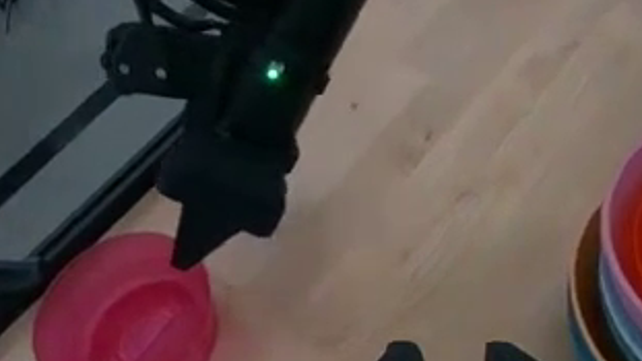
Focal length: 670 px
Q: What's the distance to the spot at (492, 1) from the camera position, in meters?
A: 0.612 meters.
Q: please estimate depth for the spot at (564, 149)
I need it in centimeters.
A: I'd estimate 49.6 centimeters.
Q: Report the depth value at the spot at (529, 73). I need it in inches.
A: It's roughly 21.7 inches from the lens.
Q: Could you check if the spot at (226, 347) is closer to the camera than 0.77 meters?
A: yes
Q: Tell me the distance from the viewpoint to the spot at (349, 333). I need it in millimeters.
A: The spot at (349, 333) sits about 442 millimeters away.
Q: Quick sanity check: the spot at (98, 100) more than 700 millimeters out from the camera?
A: yes
